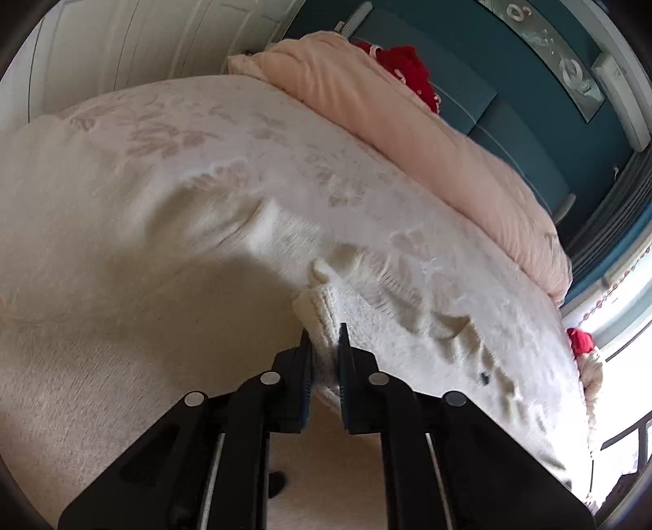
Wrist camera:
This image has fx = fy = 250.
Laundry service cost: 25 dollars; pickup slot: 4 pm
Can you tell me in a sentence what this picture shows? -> A black two-fingered gripper reaches over a bed with a pale floral cover, where a crumpled cream knit item lies near a rolled pink duvet.
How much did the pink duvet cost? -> I can't tell its price from the photo.
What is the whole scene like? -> It's a bedroom seen at a tilt, with a large bed covered in pale floral and fluffy cream bedding. A pink duvet lies along the far side near a teal padded headboard, with white panelled doors to the left and a bright window to the right. Black gripper fingers are in the foreground, close to a cream knit item on the bed.
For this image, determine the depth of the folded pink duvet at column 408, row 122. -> Maybe 54.7 centimeters.
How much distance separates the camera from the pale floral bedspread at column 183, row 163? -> About 21.4 centimeters.
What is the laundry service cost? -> The laundry service cost is 25 dollars.
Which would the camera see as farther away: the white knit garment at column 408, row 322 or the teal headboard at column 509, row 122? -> The teal headboard is farther.
